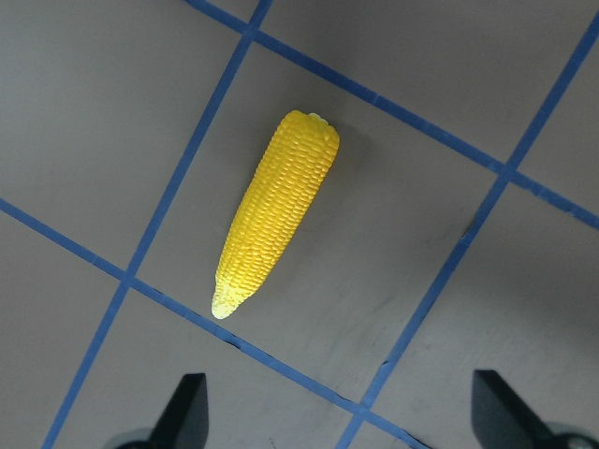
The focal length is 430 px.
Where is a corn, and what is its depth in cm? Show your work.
Position in the image: (294, 166)
Edge pixels: (213, 315), (319, 117)
Apparent size = √((319 − 213)² + (315 − 117)²) = 225 px
Real size ≈ 18.1 cm
Distance from the camera = focal length × real size ÷ apparent size = 430 × 18.1 ÷ 225 = 34.6 cm
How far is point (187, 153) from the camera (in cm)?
37.1
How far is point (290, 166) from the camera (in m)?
0.317
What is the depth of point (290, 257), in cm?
37.3
